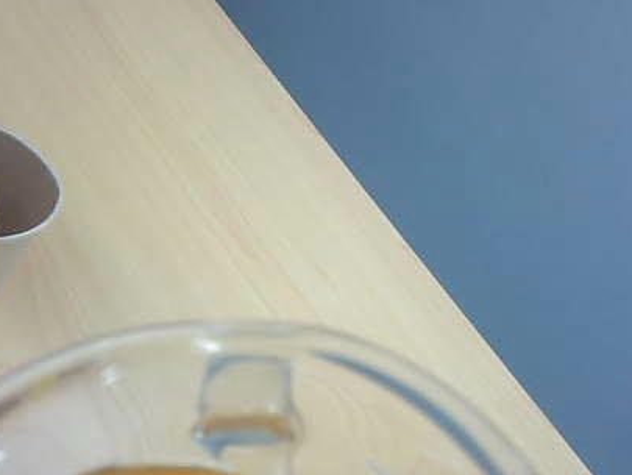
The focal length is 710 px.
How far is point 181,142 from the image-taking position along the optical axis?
0.580 metres

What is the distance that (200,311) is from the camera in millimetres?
463

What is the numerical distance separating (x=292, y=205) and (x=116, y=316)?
22.1cm

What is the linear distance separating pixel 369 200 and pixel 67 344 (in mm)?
358

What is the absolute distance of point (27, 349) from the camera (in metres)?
0.376

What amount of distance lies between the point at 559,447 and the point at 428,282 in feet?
0.582

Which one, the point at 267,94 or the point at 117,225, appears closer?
the point at 117,225

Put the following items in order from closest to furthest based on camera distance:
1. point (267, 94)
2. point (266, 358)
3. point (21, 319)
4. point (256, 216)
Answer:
point (21, 319) < point (266, 358) < point (256, 216) < point (267, 94)

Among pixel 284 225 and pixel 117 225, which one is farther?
pixel 284 225

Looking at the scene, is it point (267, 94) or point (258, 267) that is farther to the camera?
point (267, 94)

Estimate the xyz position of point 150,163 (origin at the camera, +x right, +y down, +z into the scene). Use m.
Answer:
(-0.124, -0.056, 0.539)

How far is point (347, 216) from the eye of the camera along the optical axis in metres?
0.643

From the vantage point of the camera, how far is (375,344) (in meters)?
0.540

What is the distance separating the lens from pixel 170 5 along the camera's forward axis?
730 millimetres

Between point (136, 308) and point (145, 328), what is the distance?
18mm

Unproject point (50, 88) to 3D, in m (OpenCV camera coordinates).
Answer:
(-0.196, -0.110, 0.536)

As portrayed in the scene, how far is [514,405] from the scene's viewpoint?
22.96 inches

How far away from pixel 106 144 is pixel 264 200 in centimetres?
13.2

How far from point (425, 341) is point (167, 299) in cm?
22.6

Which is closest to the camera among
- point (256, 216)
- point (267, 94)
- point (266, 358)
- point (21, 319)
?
point (21, 319)

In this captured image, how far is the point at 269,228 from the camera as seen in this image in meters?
0.566

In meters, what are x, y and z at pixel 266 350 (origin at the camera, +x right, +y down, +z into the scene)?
(-0.034, 0.076, 0.474)

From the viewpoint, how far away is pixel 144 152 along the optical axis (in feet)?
1.787
